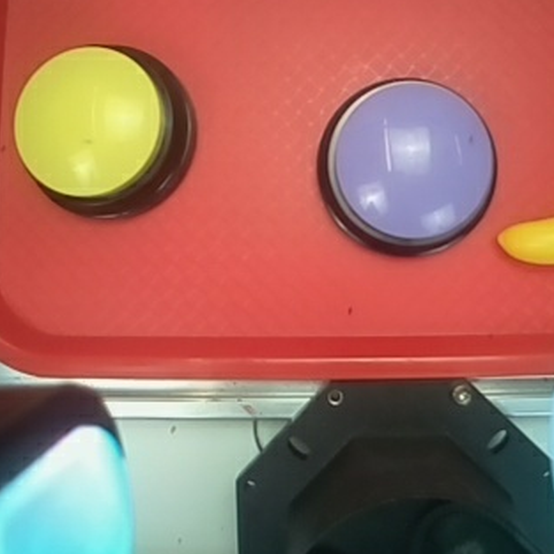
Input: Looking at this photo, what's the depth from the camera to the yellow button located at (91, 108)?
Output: 26.1 centimetres
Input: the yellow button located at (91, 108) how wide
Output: 7.1 centimetres
